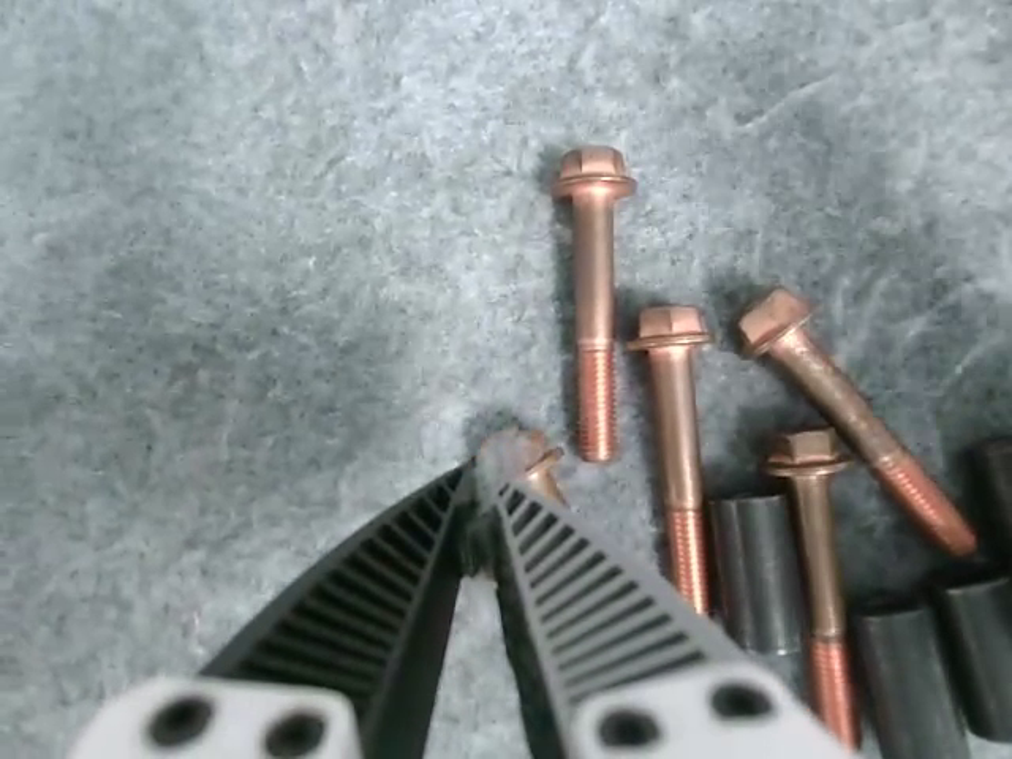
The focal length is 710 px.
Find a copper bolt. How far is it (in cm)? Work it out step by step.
Location: (775, 324)
Endpoints: (757, 306), (949, 500)
Apparent size = √((949 − 757)² + (500 − 306)²) = 273 px
Physical size ≈ 6.2 cm
Depth = focal length × physical size ÷ apparent size = 710 × 6.2 ÷ 273 = 16.1 cm
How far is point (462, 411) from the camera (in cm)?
17.6
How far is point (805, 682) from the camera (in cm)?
16.6
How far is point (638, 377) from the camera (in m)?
0.175
